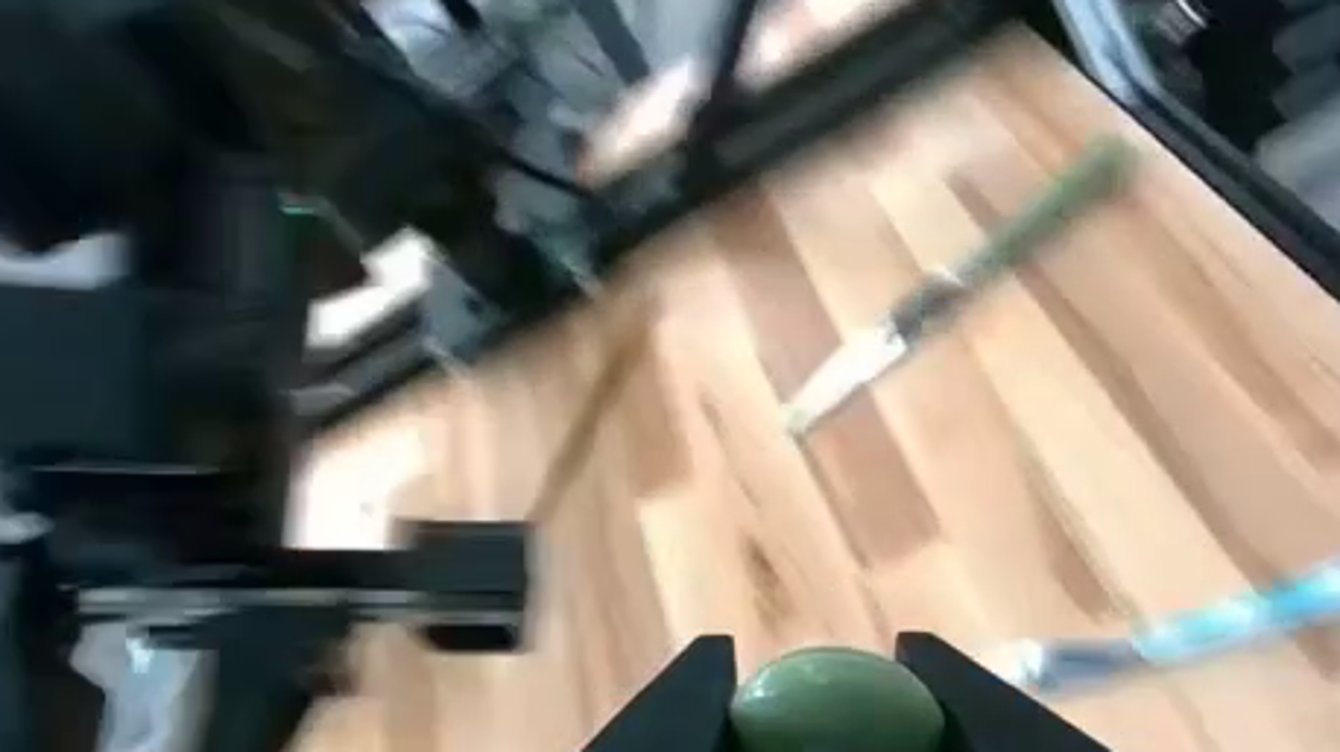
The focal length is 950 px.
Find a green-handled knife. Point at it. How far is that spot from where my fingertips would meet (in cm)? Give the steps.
Where the fingertips would meet: pixel (828, 683), depth ~ 11.0 cm
Green-handled knife: pixel (1081, 188), depth ~ 46.3 cm
Ahead = object depth - fingertip depth = 46.3 - 11.0 = 35.3 cm
Right of the fingertips ~ 15.7 cm
Down from the fingertips ~ -18.1 cm
Straight-line distance = sqrt(ahead**2 + right**2 + down**2) = sqrt(35.3**2 + 15.7**2 + (-18.1)**2) = 42.7 cm
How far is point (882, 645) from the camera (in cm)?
38.7
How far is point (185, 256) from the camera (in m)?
0.235
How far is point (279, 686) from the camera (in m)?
0.222
